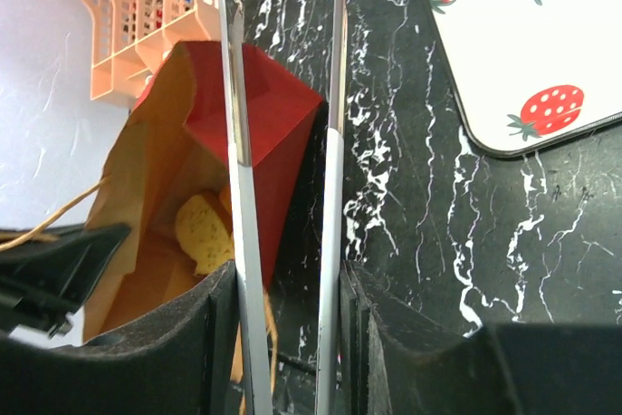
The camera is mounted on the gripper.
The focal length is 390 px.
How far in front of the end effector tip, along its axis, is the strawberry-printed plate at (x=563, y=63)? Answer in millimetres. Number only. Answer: 244
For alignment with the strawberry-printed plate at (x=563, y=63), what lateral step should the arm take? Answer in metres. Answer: right by 0.238
